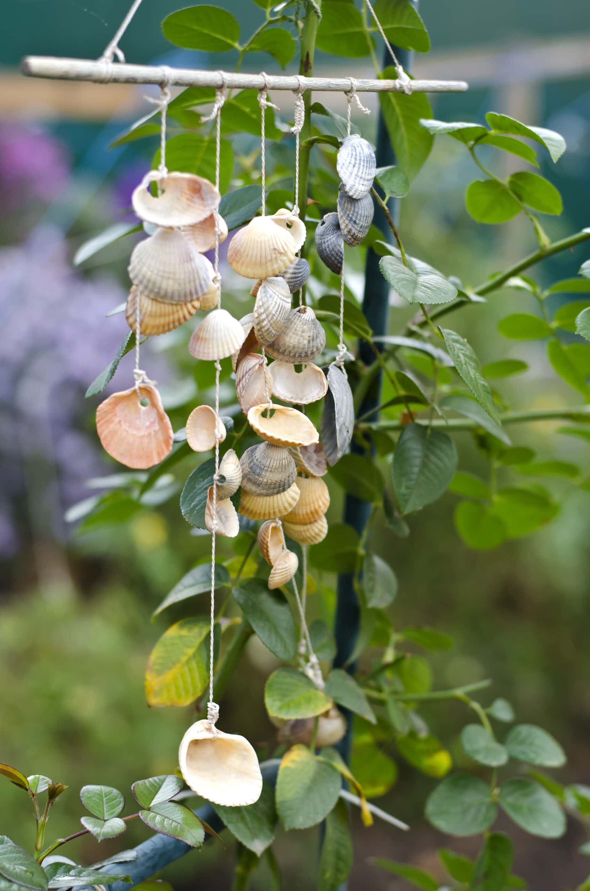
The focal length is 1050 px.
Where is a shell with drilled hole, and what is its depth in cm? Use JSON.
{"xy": [219, 765], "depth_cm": 37.8}
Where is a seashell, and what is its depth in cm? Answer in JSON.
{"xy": [337, 415], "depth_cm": 38.8}
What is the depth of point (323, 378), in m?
0.393
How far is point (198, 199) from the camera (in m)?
0.354
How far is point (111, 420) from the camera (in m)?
0.366
